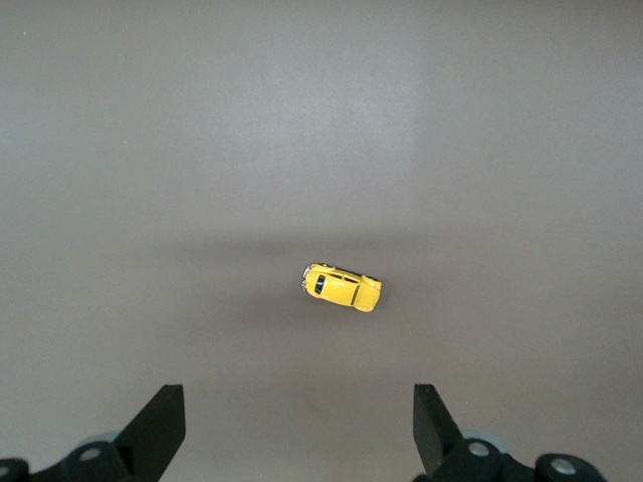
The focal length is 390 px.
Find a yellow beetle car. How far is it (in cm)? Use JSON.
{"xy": [336, 285], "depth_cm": 51.6}
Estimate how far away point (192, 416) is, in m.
0.59
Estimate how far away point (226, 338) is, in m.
0.56
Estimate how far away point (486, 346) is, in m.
0.58
